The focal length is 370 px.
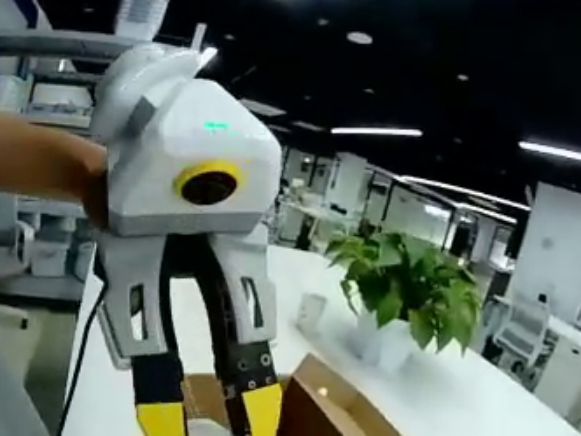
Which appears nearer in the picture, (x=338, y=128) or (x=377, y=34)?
(x=377, y=34)

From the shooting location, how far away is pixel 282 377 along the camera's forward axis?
1.503 feet

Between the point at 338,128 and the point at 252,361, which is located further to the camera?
the point at 338,128

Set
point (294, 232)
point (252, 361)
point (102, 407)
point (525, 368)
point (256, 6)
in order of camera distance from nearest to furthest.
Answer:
point (252, 361) → point (102, 407) → point (525, 368) → point (256, 6) → point (294, 232)

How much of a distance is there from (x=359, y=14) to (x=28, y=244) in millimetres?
3021

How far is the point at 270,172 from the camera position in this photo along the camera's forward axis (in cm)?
14.9

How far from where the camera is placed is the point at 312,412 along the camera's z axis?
0.409 meters

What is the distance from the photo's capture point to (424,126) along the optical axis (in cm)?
511.6

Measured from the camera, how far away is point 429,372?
0.828 meters

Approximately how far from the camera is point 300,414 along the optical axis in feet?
1.390

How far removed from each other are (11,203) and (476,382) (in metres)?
2.264

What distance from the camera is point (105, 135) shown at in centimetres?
13.7

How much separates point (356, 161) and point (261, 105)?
1.861 meters

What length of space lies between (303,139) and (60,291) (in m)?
5.248

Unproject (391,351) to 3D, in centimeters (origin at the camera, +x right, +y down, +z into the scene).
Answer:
(23.2, 28.5, 76.7)

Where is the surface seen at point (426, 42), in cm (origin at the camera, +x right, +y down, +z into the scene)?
(124.9, -163.7, 294.7)

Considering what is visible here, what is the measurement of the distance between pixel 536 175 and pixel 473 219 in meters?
1.415

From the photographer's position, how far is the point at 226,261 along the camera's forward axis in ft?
0.585

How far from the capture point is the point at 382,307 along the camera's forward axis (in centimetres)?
67.1

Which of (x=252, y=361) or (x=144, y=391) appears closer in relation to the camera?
(x=144, y=391)

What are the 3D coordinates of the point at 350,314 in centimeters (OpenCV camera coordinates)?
(19.3, 29.5, 112.1)

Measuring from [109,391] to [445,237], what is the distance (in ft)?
20.442

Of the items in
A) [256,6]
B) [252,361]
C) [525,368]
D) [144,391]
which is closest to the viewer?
[144,391]
